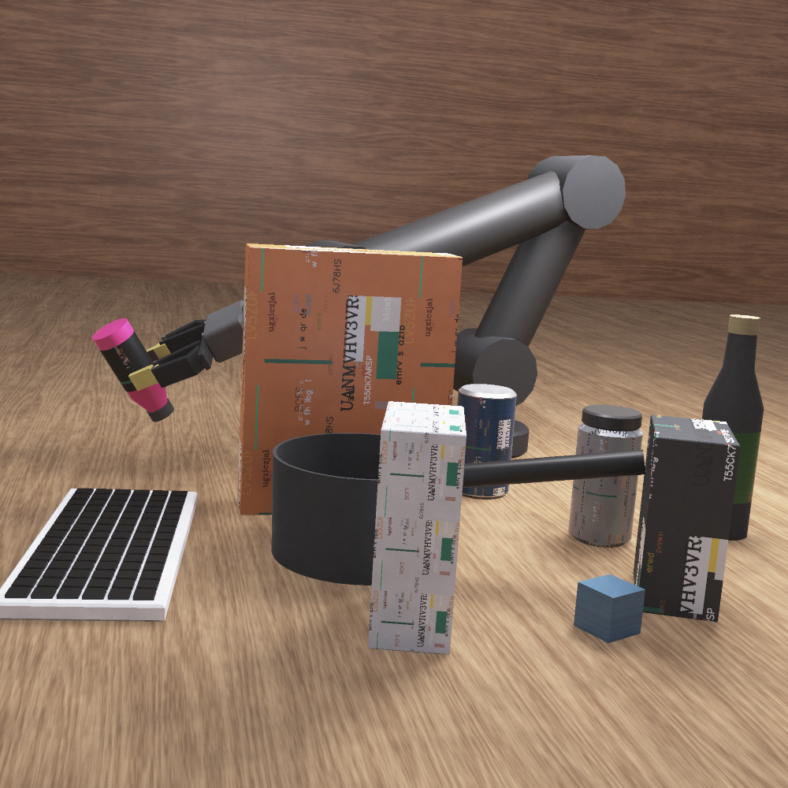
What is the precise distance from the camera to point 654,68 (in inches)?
145.90

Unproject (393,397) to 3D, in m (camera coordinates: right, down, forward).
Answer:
(0.000, 0.004, 1.058)

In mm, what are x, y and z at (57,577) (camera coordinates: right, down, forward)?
(-268, 147, 816)

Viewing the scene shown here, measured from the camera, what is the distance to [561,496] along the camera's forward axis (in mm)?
1190

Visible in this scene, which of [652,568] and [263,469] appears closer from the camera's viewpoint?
[652,568]

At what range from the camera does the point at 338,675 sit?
715 millimetres

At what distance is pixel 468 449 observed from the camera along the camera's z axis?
114.8 cm

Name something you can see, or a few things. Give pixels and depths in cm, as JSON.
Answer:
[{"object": "box", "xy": [338, 346], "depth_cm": 103.5}]

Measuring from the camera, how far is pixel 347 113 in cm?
349.6

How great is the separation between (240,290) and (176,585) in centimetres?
249.7

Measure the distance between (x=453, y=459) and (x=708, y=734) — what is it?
24.7 cm

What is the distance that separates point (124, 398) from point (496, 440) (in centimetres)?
68.2

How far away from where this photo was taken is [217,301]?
9.633 ft

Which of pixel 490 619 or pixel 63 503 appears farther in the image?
pixel 63 503

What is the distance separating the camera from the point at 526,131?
364.7 cm

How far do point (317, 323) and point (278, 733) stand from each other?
1.581 ft

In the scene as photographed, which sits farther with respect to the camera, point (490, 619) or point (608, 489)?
point (608, 489)

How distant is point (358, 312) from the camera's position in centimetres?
103.2
